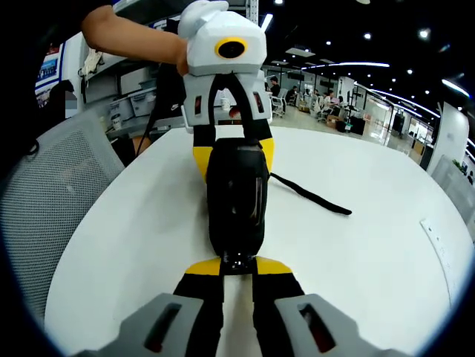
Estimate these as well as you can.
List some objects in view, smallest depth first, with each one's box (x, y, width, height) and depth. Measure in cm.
white cup: [111, 114, 11, 16]; 89.9 cm
white cup: [220, 97, 11, 15]; 94.5 cm
gray storage bin: [110, 97, 24, 23]; 98.6 cm
gray storage bin: [128, 87, 28, 30]; 99.8 cm
cardboard box: [327, 115, 16, 14]; 369.1 cm
white office chair: [271, 89, 17, 29]; 379.8 cm
white office chair: [313, 96, 14, 26]; 410.2 cm
white office chair: [309, 96, 11, 22]; 420.9 cm

